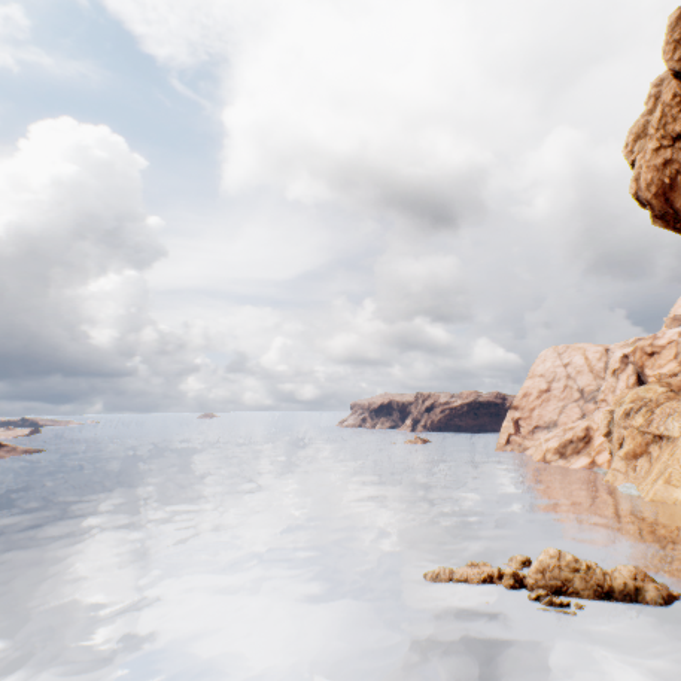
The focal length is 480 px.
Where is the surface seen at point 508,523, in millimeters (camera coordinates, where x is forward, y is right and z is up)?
(52942, 18822, -19752)

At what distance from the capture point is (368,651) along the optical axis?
2839 centimetres

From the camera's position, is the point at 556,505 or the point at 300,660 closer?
the point at 300,660

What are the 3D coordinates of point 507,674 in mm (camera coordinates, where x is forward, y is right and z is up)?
(25317, 8673, -16704)

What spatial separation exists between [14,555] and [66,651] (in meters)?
23.7

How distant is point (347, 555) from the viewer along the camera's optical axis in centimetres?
4505

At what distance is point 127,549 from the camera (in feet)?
163

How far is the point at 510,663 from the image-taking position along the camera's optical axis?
2622cm

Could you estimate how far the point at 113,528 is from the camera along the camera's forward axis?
57.7 m

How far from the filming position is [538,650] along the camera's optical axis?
27.3 meters

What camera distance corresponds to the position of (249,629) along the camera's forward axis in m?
32.0

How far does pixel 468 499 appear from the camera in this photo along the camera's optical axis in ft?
215

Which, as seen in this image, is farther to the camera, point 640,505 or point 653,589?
point 640,505

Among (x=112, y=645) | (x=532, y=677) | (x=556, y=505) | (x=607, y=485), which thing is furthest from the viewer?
(x=607, y=485)

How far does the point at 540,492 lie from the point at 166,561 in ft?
163

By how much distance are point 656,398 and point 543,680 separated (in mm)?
65713

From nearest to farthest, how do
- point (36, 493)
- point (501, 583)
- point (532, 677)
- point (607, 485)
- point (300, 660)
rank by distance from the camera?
point (532, 677) → point (300, 660) → point (501, 583) → point (607, 485) → point (36, 493)

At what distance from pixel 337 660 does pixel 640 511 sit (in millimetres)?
45852

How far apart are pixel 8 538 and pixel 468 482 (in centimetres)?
5967

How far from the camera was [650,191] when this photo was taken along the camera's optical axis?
22.7 meters

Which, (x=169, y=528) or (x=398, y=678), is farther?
(x=169, y=528)

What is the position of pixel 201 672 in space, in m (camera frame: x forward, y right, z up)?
(27.49, -6.81, -16.82)

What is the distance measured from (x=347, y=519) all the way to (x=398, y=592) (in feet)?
71.7
